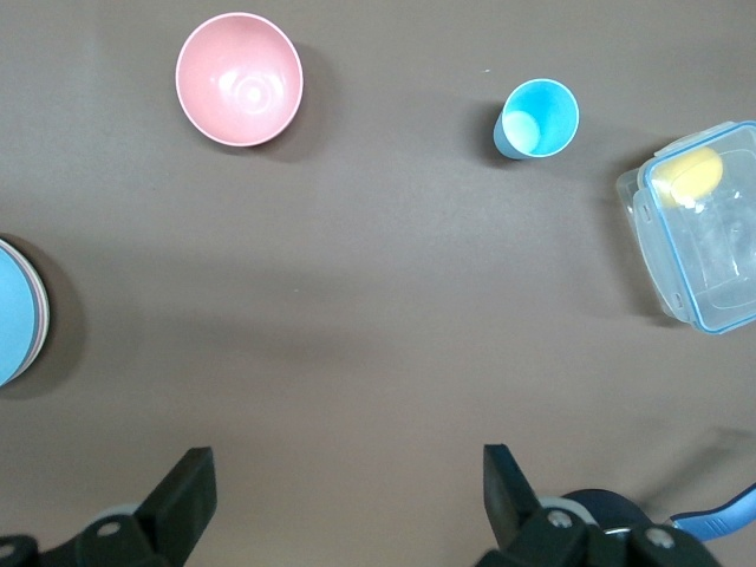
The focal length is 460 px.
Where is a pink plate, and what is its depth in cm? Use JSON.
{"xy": [240, 79], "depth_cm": 53.0}
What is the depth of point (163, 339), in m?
0.569
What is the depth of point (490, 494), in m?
0.139
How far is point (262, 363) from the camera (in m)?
0.570
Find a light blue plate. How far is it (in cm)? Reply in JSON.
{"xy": [17, 298], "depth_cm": 55.2}
